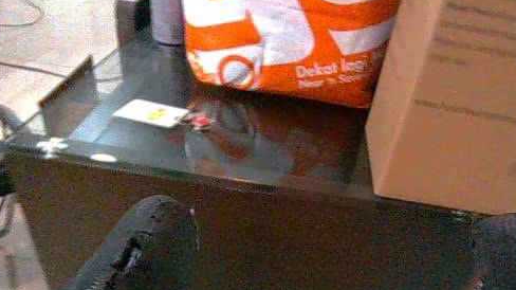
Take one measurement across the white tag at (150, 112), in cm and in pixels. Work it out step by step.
True size ≈ 7.9 cm
Endpoints: (122, 107), (180, 119)
Size in pixels = sqrt((180 - 122)^2 + (119 - 107)^2) = 59 px
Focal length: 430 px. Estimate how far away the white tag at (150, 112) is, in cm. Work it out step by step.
Distance from the camera = focal length * true size / size in pixels = 430 * 7.9 / 59 = 57.6 cm
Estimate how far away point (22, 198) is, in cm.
47.5
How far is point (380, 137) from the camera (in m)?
0.485
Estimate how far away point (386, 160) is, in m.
0.433
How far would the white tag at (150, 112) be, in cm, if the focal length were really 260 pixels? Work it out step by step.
Distance from the camera = focal length * true size / size in pixels = 260 * 7.9 / 59 = 34.8 cm
